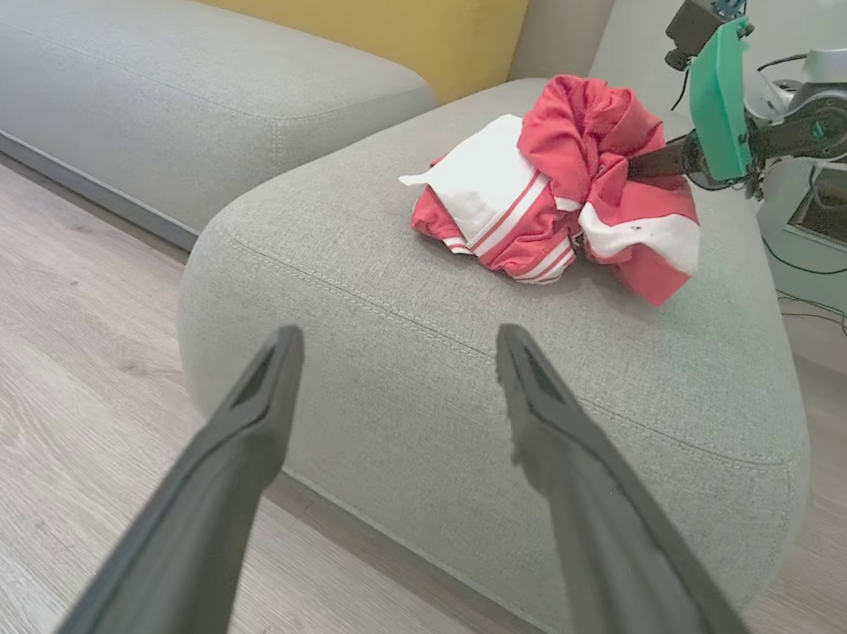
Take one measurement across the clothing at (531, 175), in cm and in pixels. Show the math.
True size ~ 20.1 cm
Opposite edges: (438, 159), (694, 204)
Size in the image = sqrt((694 - 438)**2 + (204 - 159)**2) = 260 px
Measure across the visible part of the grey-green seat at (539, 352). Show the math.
True size ~ 52.1 cm
Opposite edges: (256, 187), (804, 508)
Size in the image = sqrt((804 - 256)**2 + (508 - 187)**2) = 635 px
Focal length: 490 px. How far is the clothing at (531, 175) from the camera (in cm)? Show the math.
Depth = focal length * true size / size in the image = 490 * 20.1 / 260 = 37.9 cm
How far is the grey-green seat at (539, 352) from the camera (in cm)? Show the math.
Depth = focal length * true size / size in the image = 490 * 52.1 / 635 = 40.2 cm
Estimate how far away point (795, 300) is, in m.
1.26
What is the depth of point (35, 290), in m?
0.80
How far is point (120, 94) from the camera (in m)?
0.79
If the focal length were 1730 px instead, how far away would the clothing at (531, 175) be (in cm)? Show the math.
Depth = focal length * true size / size in the image = 1730 * 20.1 / 260 = 133.7 cm
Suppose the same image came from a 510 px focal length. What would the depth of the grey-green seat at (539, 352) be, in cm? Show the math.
Depth = focal length * true size / size in the image = 510 * 52.1 / 635 = 41.8 cm
